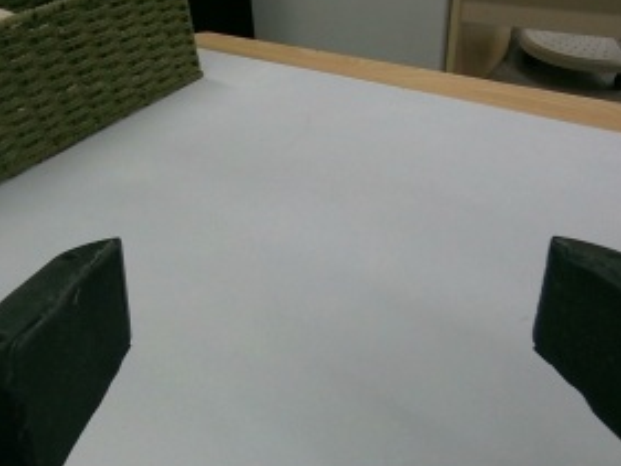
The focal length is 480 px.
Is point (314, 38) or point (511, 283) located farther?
point (314, 38)

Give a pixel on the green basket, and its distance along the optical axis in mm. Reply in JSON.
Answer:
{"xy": [9, 98], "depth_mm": 389}

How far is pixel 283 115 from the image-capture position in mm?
455

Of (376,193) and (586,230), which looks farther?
(376,193)

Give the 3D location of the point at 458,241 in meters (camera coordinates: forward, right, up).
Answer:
(0.306, 0.093, -0.005)

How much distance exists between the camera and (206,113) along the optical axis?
0.473 meters

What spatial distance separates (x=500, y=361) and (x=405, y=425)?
6.0 cm

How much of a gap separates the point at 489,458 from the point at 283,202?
21.1 centimetres

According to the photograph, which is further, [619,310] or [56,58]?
[56,58]

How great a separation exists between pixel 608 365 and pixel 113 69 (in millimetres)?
477

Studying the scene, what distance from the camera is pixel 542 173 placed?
35.2 centimetres

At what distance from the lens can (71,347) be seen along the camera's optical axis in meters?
0.072

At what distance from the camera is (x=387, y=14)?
1491mm

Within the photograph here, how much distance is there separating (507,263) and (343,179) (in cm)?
13.4

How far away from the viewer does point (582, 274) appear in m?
0.088

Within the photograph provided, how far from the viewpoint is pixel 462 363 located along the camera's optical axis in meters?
0.240

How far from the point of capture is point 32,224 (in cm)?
35.9

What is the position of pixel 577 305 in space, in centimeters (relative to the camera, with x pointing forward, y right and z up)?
(8.9, 4.8, -1.3)
